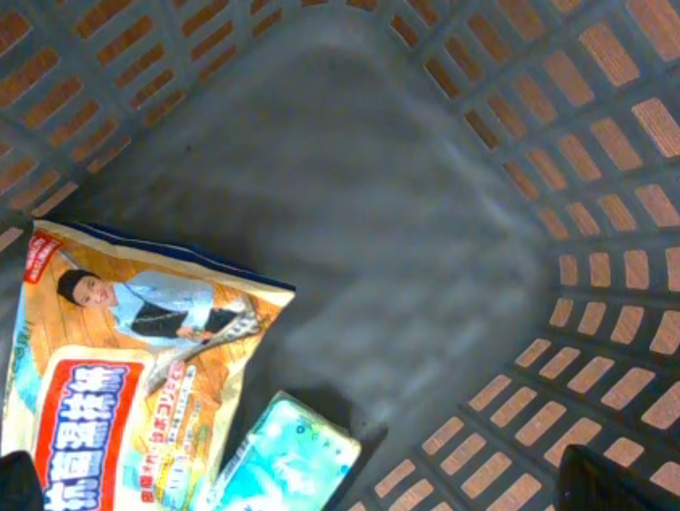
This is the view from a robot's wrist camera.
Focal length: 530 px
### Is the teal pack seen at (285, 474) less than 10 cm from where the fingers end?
no

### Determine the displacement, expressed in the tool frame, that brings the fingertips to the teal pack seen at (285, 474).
left: 1.0 cm, down: 14.1 cm and forward: 14.1 cm

